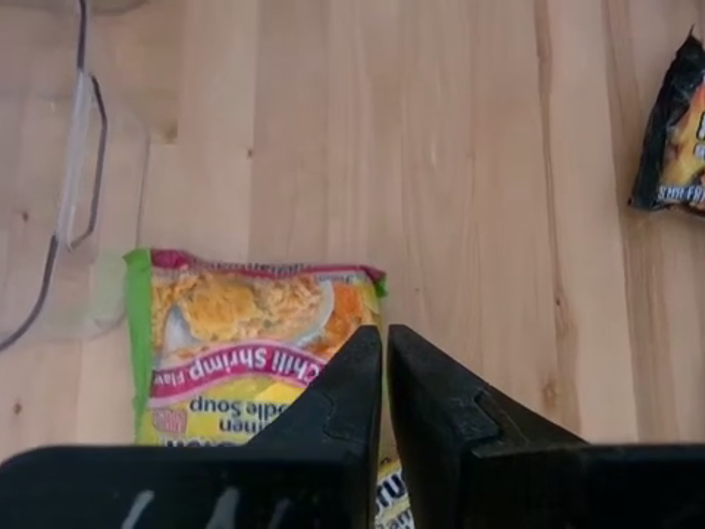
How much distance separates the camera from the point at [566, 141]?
309 millimeters
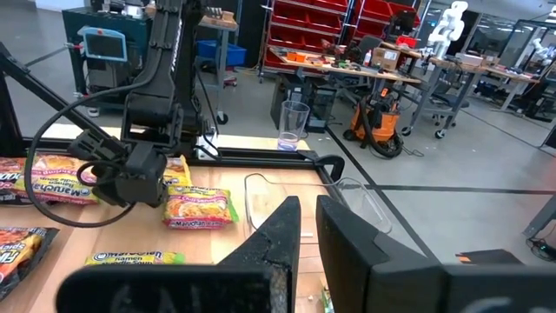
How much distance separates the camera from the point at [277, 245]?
65 millimeters
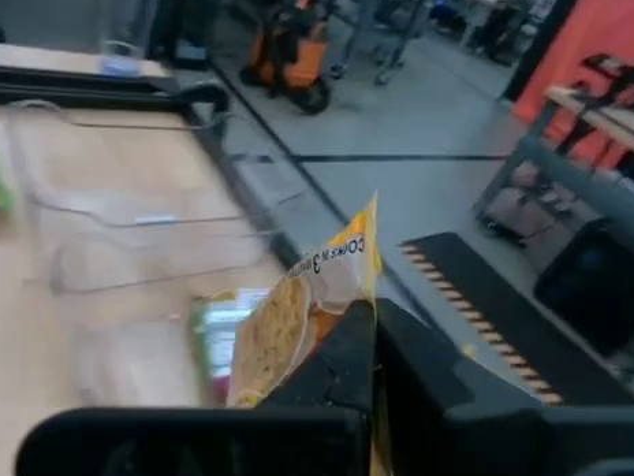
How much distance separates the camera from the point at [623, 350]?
2048 millimeters
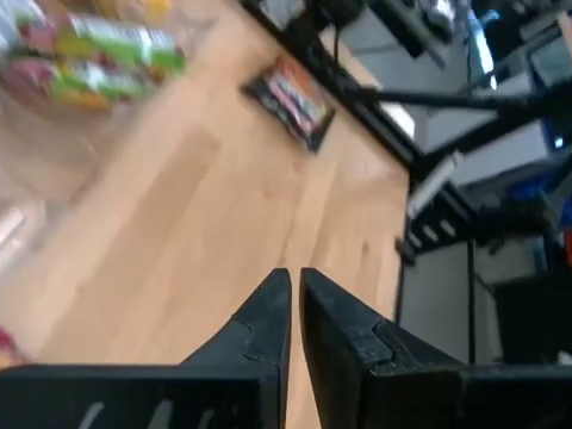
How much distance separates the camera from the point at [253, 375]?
35 millimeters
